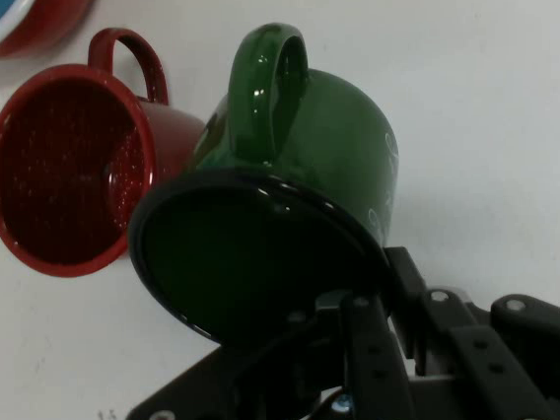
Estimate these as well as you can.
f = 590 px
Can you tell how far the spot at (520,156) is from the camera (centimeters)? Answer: 29.4 centimeters
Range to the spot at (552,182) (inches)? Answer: 11.3 inches
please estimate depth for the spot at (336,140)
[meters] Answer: 0.184 meters
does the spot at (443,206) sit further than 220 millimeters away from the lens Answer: yes
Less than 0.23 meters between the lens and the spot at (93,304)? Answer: no
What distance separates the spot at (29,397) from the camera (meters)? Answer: 0.395 meters
